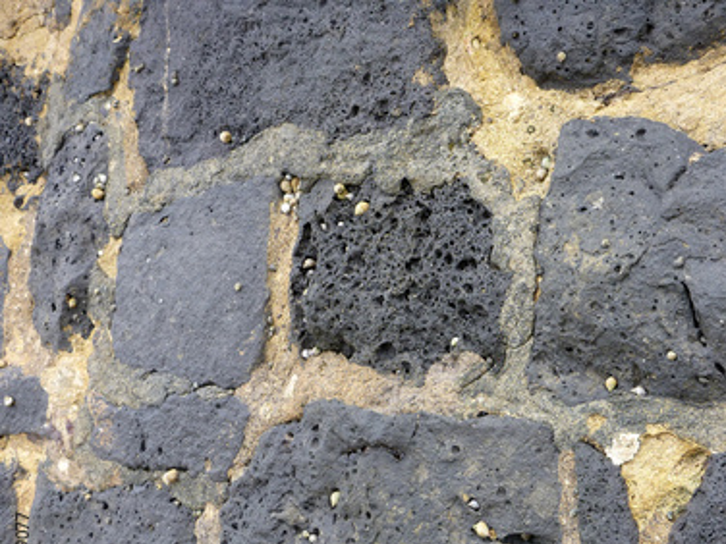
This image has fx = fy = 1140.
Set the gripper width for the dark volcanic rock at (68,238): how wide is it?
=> 7.2cm.
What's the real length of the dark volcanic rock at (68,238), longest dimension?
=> 22.0cm.
